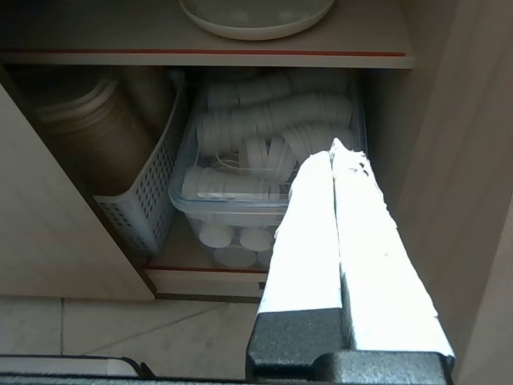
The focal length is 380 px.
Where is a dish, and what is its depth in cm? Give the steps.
Position in the image: (250, 4)
Endpoints: (180, 4), (331, 4)
Apparent span = 331 − 180 = 151 px
Actual span ≈ 19.6 cm
Distance = focal length × actual span ÷ apparent span = 380 × 19.6 ÷ 151 = 49.3 cm
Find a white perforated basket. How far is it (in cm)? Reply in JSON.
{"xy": [138, 210], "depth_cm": 61.8}
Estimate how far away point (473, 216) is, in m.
0.28
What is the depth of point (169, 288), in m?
0.71
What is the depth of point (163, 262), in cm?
69.5
